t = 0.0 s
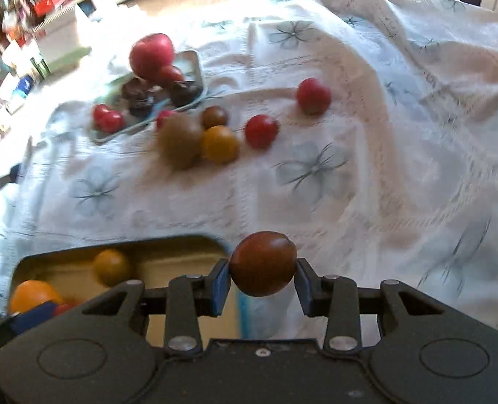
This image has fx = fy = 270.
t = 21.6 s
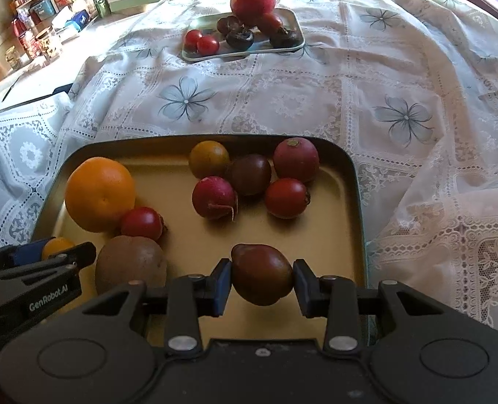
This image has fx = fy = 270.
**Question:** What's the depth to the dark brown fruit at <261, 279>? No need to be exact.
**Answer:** 0.12 m

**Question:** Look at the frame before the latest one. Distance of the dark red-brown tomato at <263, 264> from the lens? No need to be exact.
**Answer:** 0.12 m

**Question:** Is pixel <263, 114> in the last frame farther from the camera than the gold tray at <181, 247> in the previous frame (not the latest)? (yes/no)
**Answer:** yes

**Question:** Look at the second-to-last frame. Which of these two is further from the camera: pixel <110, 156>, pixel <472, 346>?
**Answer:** pixel <110, 156>

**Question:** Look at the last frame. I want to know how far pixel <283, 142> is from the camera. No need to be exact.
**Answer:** 0.23 m

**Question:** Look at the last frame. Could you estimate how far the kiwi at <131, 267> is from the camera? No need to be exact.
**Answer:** 0.18 m

